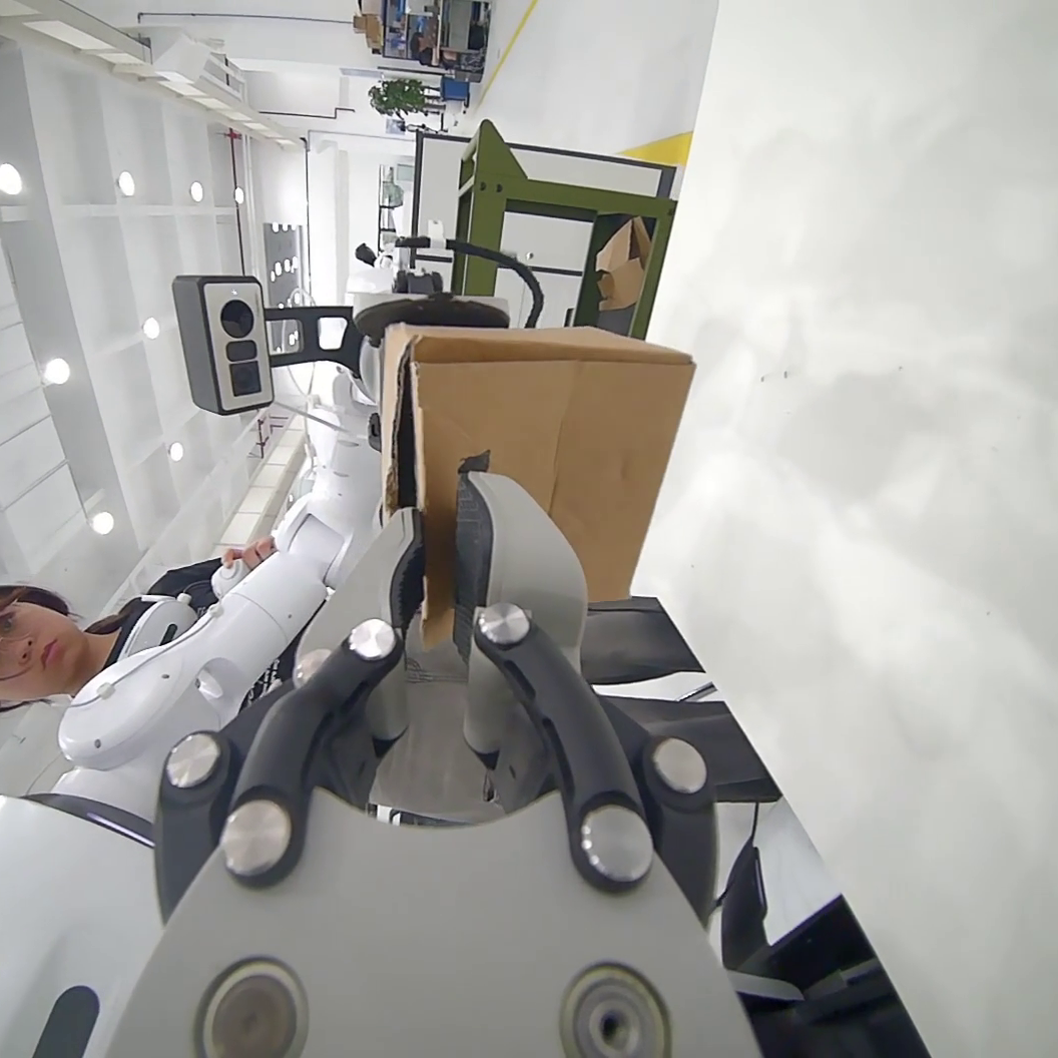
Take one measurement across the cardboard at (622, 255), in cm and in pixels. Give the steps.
Real size ≈ 14.8 cm
Endpoints: (622, 226), (622, 309)
Size in the image = 309 - 226 = 83 px
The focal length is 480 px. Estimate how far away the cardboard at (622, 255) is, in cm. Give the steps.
Depth = focal length × real size / size in the image = 480 × 14.8 / 83 = 85.6 cm
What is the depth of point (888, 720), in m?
0.249
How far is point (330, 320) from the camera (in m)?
0.296
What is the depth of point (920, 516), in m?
0.234
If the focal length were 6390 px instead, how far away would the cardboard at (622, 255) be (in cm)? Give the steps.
Depth = focal length × real size / size in the image = 6390 × 14.8 / 83 = 1139.4 cm
